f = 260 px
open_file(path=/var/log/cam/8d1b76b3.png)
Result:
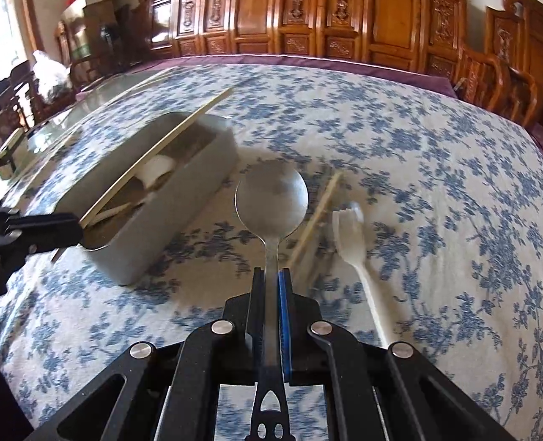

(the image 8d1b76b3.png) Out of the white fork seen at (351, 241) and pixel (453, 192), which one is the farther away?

pixel (453, 192)

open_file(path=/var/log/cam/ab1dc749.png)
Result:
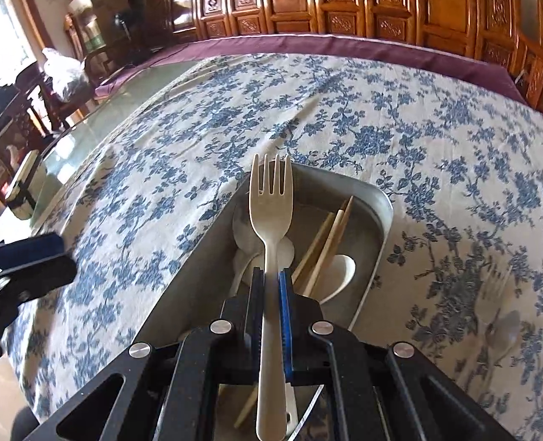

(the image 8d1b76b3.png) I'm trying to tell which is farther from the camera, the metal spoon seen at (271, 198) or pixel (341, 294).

pixel (341, 294)

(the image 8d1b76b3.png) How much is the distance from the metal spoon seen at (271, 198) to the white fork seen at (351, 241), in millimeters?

97

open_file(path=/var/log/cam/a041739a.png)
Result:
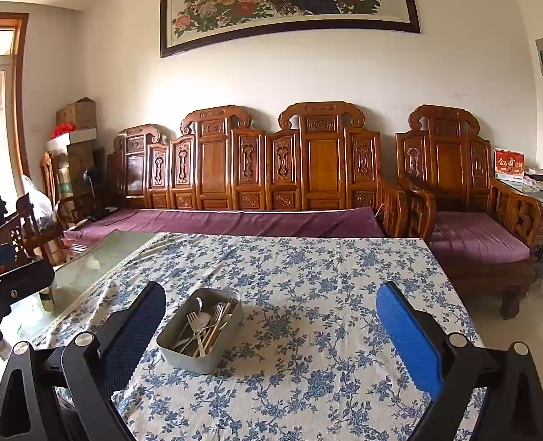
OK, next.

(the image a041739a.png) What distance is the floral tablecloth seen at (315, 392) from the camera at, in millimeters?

372

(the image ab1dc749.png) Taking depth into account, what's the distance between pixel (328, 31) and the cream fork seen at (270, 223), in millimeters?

1179

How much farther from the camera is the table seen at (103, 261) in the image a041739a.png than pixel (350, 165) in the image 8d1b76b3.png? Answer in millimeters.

555

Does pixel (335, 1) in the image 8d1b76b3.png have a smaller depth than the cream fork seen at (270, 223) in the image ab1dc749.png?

nope

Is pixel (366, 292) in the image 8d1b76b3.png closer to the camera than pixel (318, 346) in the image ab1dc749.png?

nope

